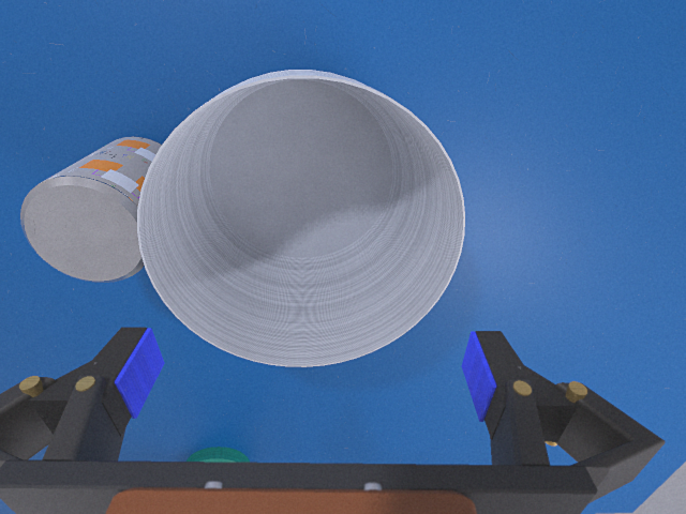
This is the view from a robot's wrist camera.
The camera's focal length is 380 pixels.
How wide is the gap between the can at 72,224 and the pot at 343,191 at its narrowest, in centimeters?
~0.5 centimeters
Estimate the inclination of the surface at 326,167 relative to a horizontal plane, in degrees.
~0 degrees
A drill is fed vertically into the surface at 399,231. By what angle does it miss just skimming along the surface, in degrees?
~8 degrees
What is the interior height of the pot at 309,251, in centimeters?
~13.4 centimeters
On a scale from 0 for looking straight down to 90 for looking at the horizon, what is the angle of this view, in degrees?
~31 degrees
